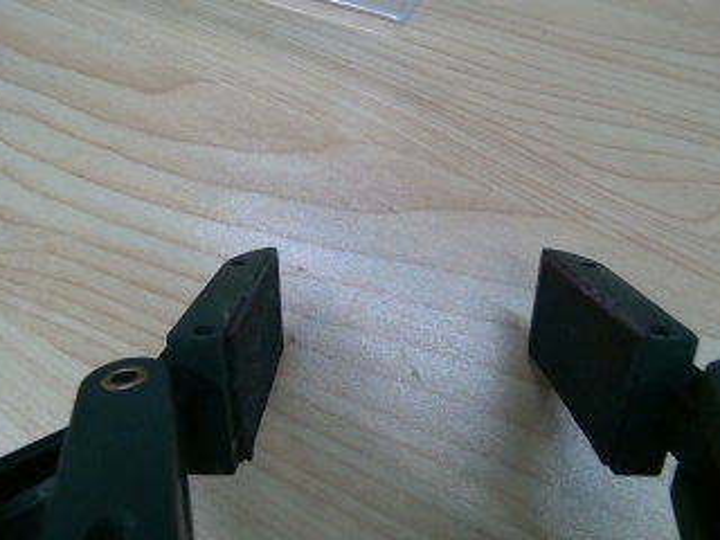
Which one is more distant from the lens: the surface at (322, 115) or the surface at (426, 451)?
The surface at (322, 115) is the more distant one.

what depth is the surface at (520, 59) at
About 15 cm from the camera.

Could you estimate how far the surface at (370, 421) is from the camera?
Looks like 10 cm.

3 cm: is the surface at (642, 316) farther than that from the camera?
Yes

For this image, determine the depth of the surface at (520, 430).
About 10 cm.

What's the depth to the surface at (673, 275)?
That's 12 cm.

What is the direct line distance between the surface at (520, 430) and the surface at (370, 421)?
That's roughly 3 cm.

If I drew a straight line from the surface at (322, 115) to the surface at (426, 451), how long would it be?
roughly 10 cm

